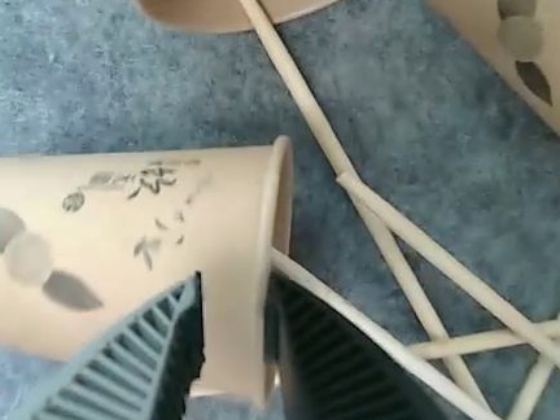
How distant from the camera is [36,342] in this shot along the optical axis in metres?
0.156

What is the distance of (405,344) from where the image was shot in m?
0.194

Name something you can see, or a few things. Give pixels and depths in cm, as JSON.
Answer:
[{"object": "paper cup", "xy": [100, 250], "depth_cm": 14.2}]

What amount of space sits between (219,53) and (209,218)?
0.075m

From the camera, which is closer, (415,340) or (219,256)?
(219,256)

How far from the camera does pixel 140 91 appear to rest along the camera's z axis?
190mm

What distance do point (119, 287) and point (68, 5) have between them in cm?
10.1

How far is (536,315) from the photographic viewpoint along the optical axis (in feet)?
0.643

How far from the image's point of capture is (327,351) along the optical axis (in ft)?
0.347

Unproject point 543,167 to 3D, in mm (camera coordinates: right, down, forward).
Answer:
(87, -14, 195)

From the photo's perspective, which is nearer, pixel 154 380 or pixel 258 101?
pixel 154 380

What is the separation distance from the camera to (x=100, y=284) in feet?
0.469

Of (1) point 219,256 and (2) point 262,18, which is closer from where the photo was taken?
(1) point 219,256

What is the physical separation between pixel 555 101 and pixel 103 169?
0.397 feet

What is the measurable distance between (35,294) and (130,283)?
0.027 metres

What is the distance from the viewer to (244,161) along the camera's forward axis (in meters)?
0.145

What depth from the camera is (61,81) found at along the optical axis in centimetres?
18.9

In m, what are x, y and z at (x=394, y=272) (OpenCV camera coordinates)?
(0.038, 0.021, 0.192)
